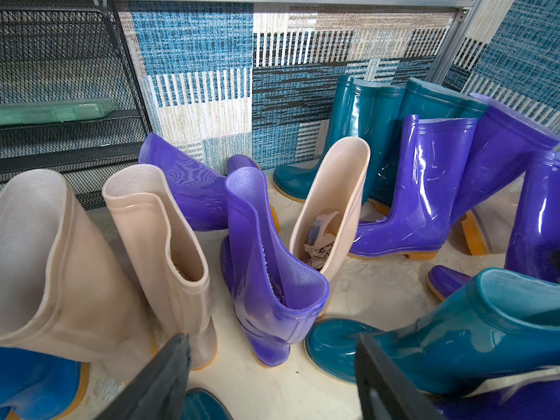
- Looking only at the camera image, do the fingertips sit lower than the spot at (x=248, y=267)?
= yes
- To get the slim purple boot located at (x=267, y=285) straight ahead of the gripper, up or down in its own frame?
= down
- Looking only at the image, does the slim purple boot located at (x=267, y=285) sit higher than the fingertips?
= yes
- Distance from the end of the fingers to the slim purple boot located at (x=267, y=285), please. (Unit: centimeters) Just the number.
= 8.8
